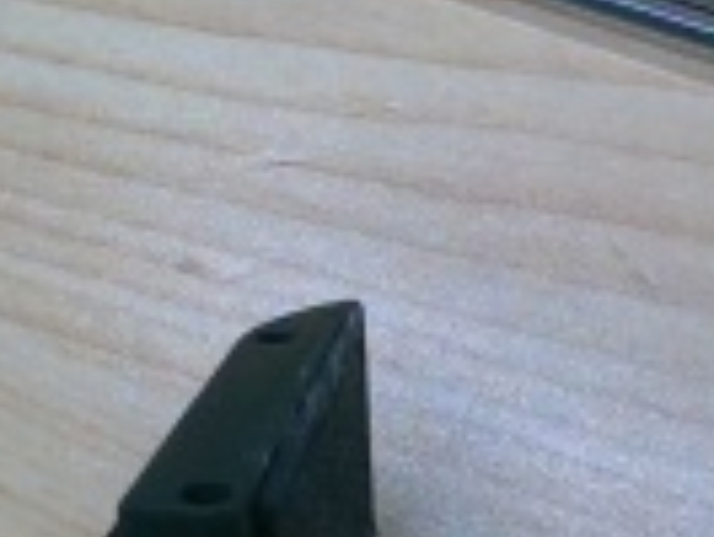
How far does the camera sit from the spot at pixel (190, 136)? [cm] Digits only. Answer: 13.7
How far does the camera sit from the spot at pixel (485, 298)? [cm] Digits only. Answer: 12.0
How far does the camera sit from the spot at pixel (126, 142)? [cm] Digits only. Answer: 13.8
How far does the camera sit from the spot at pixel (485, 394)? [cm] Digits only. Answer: 11.4
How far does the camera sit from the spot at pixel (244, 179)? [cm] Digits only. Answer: 13.2
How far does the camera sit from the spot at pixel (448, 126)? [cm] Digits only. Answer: 13.3
